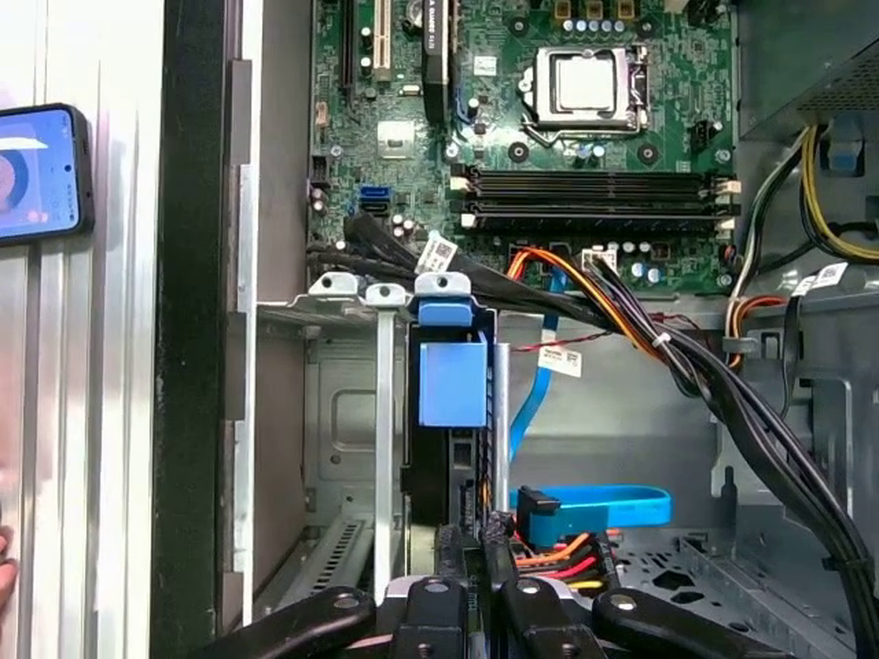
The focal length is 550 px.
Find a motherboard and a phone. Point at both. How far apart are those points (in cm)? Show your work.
Motherboard: at (566, 126), depth ≈ 31.1 cm
Phone: at (47, 199), depth ≈ 31.7 cm
Gap in the image plane ≈ 30.6 cm
Depth gap = 31.7 − 31.1 = 0.6 cm
Straight-line distance = √(gap in the image plane² + depth gap²) = √(30.6² + 0.6²) = 30.6 cm
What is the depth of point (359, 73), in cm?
31.3
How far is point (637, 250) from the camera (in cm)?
30.7
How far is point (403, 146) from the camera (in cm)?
31.2
